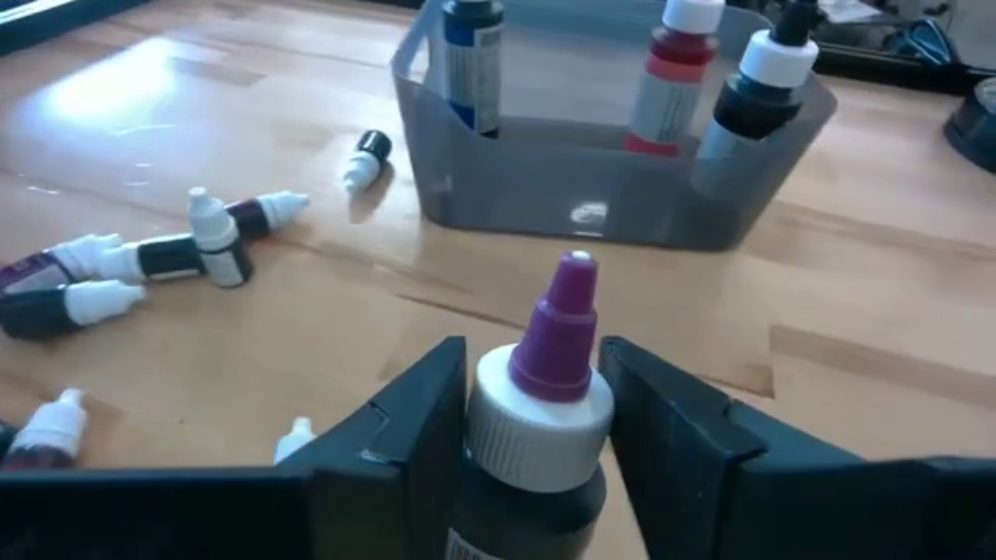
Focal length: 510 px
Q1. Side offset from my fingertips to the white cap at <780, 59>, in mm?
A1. Around 107 mm to the right.

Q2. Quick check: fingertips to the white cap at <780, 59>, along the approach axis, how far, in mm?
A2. Around 131 mm forward.

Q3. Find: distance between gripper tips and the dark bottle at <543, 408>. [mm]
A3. It measures 24 mm.

